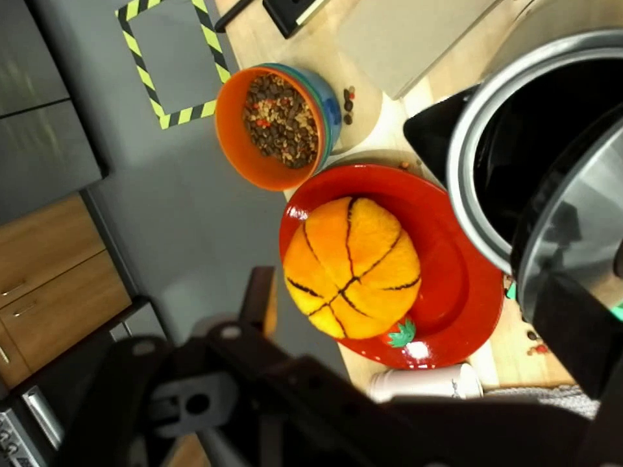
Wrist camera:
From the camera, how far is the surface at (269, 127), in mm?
487 mm.
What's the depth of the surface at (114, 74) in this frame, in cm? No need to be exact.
199 cm.
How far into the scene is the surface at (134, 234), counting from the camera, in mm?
2425 mm.
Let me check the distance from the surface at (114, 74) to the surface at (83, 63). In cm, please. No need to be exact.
19 cm.
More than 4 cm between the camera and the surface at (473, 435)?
Yes.
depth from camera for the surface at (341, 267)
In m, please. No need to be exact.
0.44 m.
